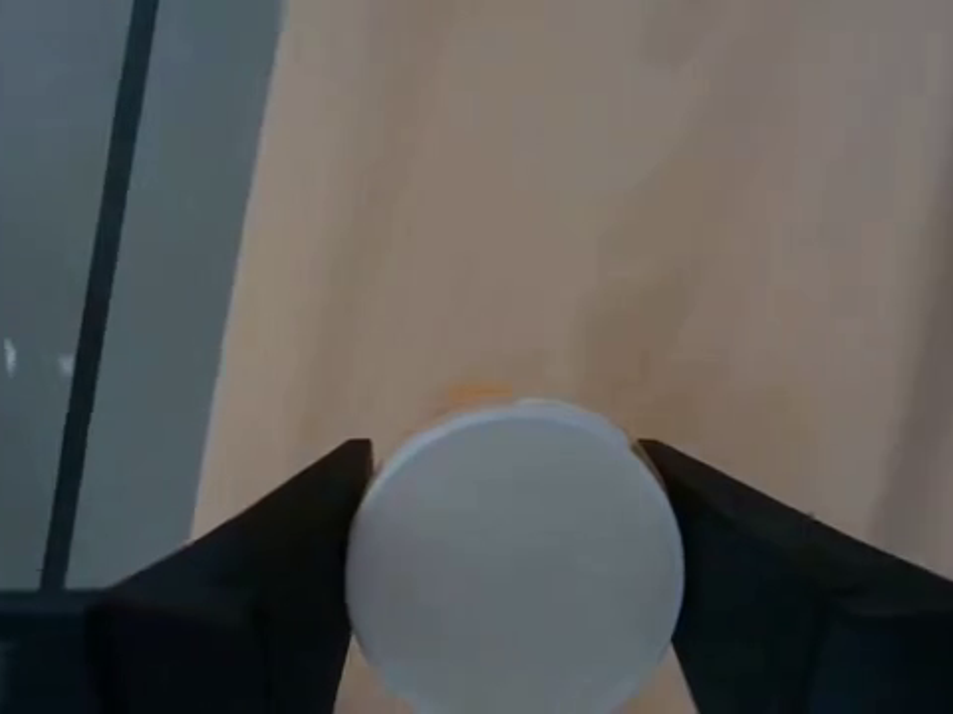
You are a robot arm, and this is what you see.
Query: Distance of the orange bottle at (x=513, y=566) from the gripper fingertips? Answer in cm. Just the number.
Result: 2.8
